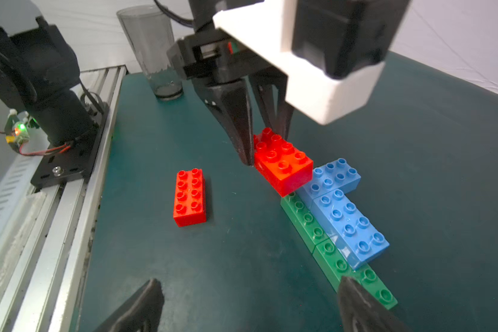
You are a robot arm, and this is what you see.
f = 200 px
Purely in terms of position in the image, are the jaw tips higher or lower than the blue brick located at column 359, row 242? In the image, the jaw tips appear lower than the blue brick located at column 359, row 242.
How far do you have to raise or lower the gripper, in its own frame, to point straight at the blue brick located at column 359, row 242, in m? Go 0.037 meters down.
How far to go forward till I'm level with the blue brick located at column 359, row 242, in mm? About 71 millimeters along the axis.
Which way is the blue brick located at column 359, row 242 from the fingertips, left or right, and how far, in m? About 0.101 meters right, I think.
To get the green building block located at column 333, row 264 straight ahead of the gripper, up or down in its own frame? Move down.
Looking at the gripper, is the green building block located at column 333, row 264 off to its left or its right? Should be right.
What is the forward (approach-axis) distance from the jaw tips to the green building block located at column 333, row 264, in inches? Approx. 2.8 inches.
